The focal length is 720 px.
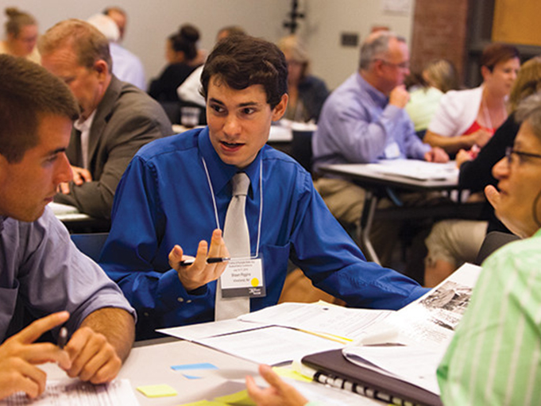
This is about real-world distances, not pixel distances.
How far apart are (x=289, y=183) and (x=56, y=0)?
7559 millimetres

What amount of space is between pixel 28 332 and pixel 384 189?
3363mm

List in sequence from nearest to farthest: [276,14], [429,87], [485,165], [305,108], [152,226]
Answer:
[152,226]
[485,165]
[429,87]
[305,108]
[276,14]

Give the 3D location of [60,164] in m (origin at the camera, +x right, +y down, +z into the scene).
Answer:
(-0.42, -0.08, 1.44)

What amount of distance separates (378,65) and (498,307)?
397cm

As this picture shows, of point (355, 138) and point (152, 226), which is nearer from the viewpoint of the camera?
point (152, 226)

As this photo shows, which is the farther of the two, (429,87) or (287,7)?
(287,7)

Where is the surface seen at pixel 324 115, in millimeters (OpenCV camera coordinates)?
(353, -571, 4678)

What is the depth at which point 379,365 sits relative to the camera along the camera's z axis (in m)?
1.32

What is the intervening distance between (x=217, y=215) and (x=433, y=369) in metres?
0.84

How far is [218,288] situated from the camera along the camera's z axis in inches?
73.6

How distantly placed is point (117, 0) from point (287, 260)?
786 centimetres

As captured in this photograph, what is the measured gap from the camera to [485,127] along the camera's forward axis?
201 inches

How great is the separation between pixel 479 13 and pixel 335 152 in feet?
15.5

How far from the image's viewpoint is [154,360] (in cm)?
146

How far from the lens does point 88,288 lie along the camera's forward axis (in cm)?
160

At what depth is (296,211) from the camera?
6.90 ft

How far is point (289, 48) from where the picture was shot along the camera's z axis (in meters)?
7.25

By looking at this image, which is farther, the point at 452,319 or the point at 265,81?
the point at 265,81

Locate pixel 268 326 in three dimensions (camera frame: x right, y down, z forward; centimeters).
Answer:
(-1, 28, 160)

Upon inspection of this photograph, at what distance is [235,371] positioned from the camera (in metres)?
1.41

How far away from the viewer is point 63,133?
4.65 feet

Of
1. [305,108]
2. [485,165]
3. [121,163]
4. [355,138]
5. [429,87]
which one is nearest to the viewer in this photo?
[121,163]
